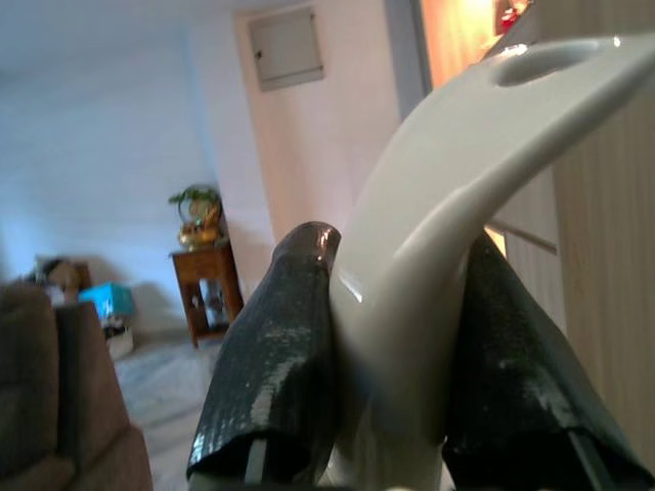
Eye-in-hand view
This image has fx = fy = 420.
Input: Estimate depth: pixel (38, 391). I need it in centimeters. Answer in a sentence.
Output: Measured from the camera, pixel (38, 391) is 87.6 centimeters away.
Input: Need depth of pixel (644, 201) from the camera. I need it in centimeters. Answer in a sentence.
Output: Looking through the camera, pixel (644, 201) is about 76.1 centimeters away.
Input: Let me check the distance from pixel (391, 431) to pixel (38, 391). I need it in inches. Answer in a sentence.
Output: The estimated distance from pixel (38, 391) to pixel (391, 431) is 41.8 inches.
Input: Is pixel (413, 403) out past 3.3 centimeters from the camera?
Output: yes
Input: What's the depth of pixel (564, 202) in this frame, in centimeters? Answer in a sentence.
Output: Pixel (564, 202) sits 78.4 centimeters from the camera.
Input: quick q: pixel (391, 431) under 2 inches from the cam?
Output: no
